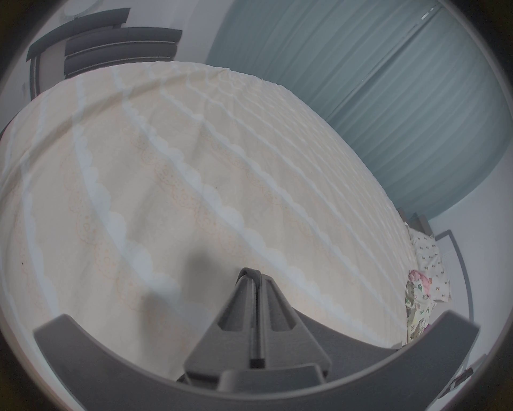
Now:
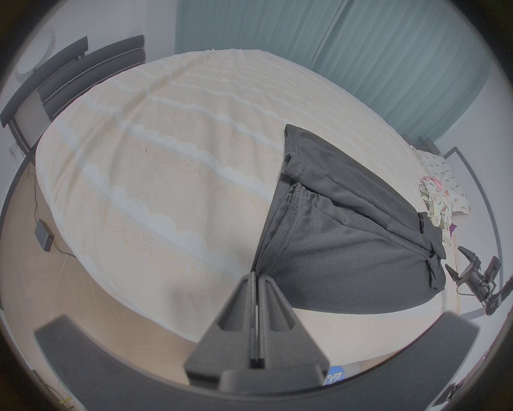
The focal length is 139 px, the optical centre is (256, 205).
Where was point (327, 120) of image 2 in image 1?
[328, 219]
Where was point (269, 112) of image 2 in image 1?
[228, 212]
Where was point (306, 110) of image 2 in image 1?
[303, 199]
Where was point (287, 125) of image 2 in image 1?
[242, 265]
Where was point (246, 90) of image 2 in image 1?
[217, 146]
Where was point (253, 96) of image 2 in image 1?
[220, 162]
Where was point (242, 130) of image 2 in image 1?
[140, 272]
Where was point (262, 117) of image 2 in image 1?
[203, 229]
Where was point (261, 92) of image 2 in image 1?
[242, 154]
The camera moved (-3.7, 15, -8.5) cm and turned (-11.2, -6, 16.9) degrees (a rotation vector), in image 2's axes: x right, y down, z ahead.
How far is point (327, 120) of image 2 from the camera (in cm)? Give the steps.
Match in image 1: (328, 219)
Lens distortion: too large to triangulate
Depth by eye ≈ 28.0 cm
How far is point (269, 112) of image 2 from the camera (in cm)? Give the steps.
Match in image 1: (228, 212)
Lens distortion: too large to triangulate
Depth by eye ≈ 21.5 cm
